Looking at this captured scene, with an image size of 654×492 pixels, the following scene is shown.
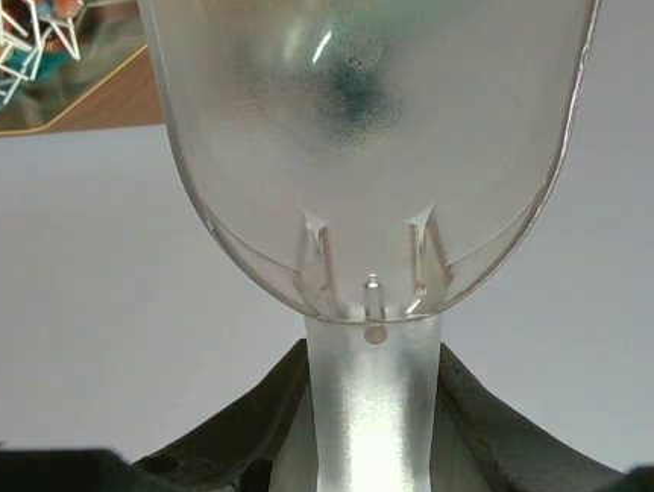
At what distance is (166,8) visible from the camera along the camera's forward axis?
0.097 metres

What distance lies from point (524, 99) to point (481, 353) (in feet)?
2.281

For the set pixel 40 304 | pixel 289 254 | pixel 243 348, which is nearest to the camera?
pixel 289 254

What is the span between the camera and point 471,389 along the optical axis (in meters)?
0.093

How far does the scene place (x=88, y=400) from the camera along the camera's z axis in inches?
24.11

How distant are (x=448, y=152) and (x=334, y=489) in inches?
2.94

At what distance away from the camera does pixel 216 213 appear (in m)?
0.108

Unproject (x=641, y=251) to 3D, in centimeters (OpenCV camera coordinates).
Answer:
(33.6, 0.6, 61.0)

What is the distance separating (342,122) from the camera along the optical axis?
98 millimetres

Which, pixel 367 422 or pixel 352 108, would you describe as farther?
pixel 367 422

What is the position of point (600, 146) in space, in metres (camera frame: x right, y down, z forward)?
(0.291, -0.106, 0.613)

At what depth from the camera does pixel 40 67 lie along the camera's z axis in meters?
0.405

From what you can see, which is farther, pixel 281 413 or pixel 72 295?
pixel 72 295

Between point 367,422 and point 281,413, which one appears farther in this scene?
point 367,422

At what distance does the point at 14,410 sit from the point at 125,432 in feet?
0.360

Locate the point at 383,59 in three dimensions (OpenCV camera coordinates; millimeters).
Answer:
(9, -29, 93)

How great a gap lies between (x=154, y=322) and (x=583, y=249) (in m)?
0.492

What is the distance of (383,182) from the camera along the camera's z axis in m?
0.102

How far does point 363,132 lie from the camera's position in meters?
0.098

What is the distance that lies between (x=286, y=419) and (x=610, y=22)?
62.6 centimetres

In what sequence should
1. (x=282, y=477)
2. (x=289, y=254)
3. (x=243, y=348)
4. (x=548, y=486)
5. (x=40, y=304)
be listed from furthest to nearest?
(x=243, y=348) → (x=40, y=304) → (x=289, y=254) → (x=282, y=477) → (x=548, y=486)

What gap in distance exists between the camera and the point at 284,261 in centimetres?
10.9

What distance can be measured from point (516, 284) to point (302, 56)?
65.6 centimetres
